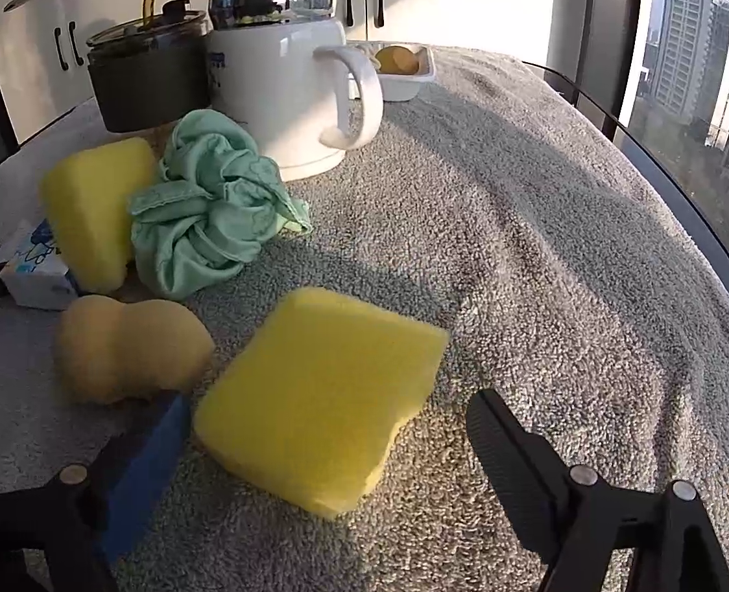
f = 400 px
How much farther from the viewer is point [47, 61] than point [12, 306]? Roughly 53.1 cm.
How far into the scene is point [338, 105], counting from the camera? It's about 21.8 cm away.
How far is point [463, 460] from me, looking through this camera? 11.8 cm from the camera.
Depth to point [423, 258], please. About 18.5 cm from the camera.
